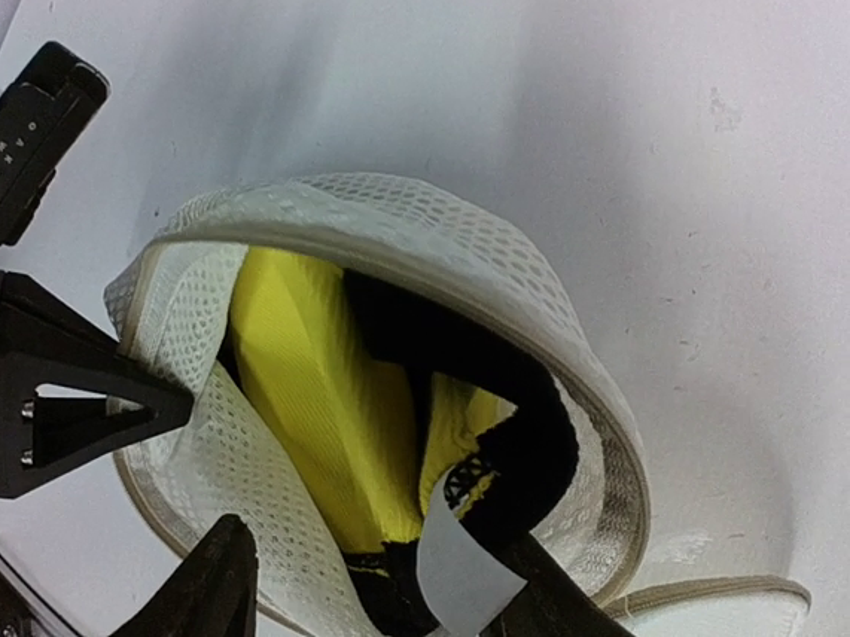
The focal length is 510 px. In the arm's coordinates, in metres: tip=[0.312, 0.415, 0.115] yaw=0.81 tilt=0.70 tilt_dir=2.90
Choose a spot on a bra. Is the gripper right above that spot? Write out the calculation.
Bra: pixel (301, 371)
Where the gripper would land: (476, 439)
Gap right in the image ~ -0.040 m
Gap up in the image ~ 0.031 m
Image right, in the arm's axes = (cos(yaw), sin(yaw)) = (cos(0.81), sin(0.81)) = (0.689, 0.724)
Image up, in the arm's axes = (-sin(yaw), cos(yaw)) = (-0.724, 0.689)
Move = gap right * image right + gap up * image up = -0.040 * (0.689, 0.724) + 0.031 * (-0.724, 0.689) = (-0.050, -0.008) m
Goal = tip + move = (0.312, 0.415) + (-0.050, -0.008) = (0.262, 0.407) m
Length of the move = sqrt((-0.050)**2 + (-0.008)**2) = 0.051 m
Lined up (within 0.02 m)? 0.051 >= 0.02, so no
